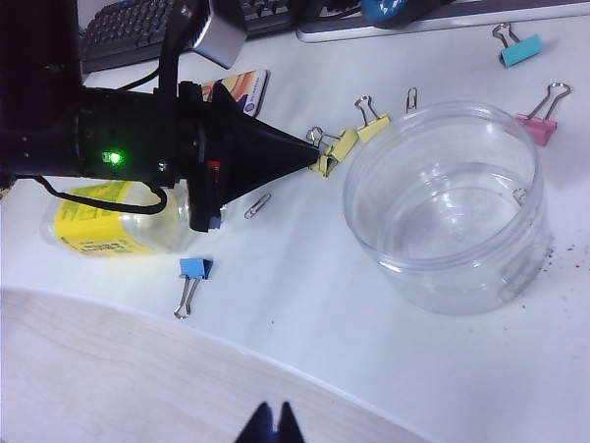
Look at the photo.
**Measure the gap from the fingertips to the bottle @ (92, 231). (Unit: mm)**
325 millimetres

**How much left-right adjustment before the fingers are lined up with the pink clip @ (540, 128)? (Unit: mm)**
141 millimetres to the right

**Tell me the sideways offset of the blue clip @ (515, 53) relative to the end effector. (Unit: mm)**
139 millimetres to the right

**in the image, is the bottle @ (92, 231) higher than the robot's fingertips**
yep

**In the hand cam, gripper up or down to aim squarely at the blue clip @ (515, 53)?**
up

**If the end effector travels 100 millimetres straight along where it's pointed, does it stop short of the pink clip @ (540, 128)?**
yep

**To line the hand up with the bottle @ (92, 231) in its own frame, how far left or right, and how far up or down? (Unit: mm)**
182 millimetres to the left / 108 millimetres down

